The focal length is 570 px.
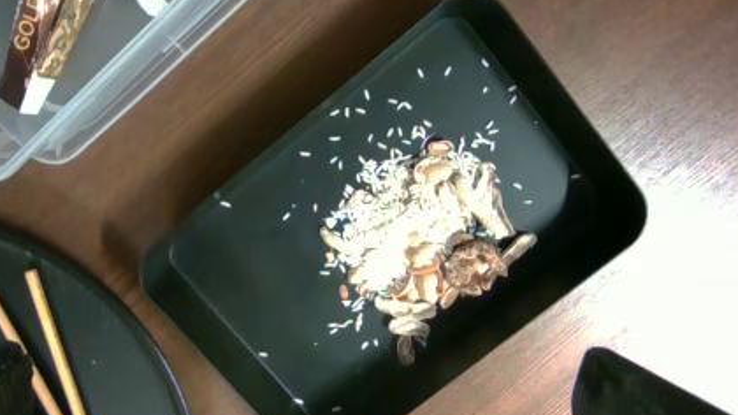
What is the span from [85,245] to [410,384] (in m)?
0.239

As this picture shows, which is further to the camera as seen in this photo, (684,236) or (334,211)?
(684,236)

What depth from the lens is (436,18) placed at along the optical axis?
0.356m

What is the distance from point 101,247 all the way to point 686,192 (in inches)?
15.62

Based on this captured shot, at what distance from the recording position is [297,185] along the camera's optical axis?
0.375 metres

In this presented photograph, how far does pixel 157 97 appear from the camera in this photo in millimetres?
354

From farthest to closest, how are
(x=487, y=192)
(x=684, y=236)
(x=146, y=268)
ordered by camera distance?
(x=684, y=236) > (x=487, y=192) > (x=146, y=268)

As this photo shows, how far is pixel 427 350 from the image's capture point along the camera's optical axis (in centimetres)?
40.3

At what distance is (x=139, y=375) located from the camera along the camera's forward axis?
0.389 m

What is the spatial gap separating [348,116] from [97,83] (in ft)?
0.536

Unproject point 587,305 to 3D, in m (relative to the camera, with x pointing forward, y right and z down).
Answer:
(0.420, 0.149, 0.066)

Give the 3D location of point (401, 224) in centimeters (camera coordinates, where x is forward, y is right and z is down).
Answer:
(38.3, 2.0, 1.0)

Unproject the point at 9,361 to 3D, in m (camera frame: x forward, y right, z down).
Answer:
(0.085, -0.056, 0.024)

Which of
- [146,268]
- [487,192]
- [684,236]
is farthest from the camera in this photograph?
[684,236]

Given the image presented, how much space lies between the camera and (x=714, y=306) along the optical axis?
1.413 feet

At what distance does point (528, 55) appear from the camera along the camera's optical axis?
346 millimetres

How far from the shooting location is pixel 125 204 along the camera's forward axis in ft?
1.201

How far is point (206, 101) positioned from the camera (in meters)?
0.358

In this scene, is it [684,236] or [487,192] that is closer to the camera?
[487,192]

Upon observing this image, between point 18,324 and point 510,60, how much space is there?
14.61 inches

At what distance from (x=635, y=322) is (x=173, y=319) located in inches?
12.44

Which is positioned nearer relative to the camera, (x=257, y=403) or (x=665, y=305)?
(x=257, y=403)

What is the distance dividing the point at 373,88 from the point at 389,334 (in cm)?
16.8
